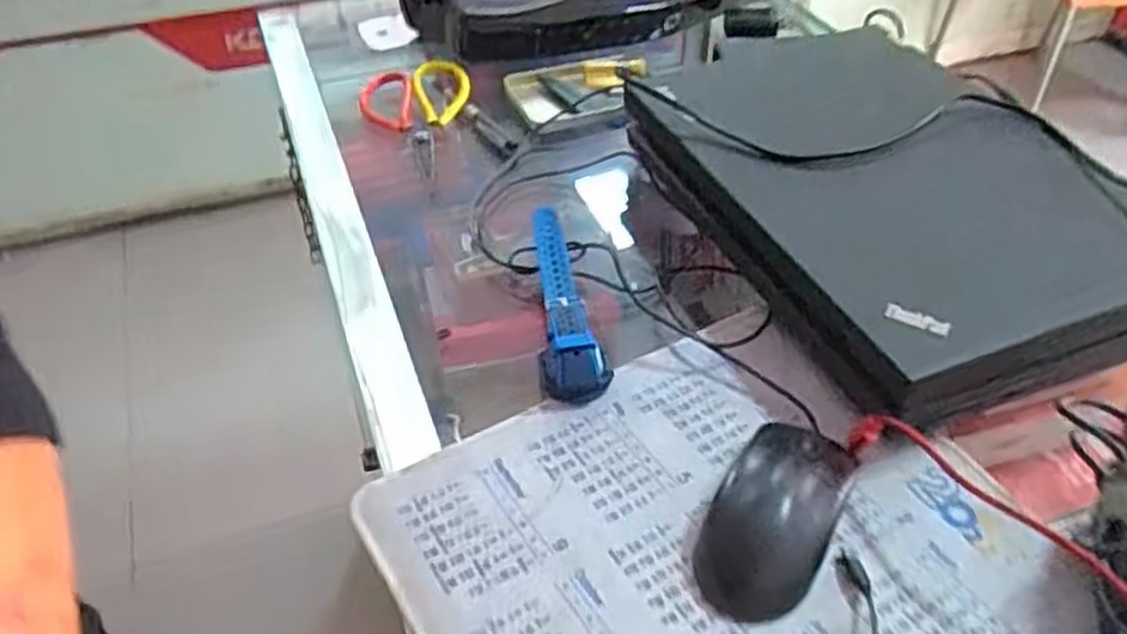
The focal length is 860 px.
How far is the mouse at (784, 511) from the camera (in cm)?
42.6
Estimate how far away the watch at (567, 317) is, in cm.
54.0
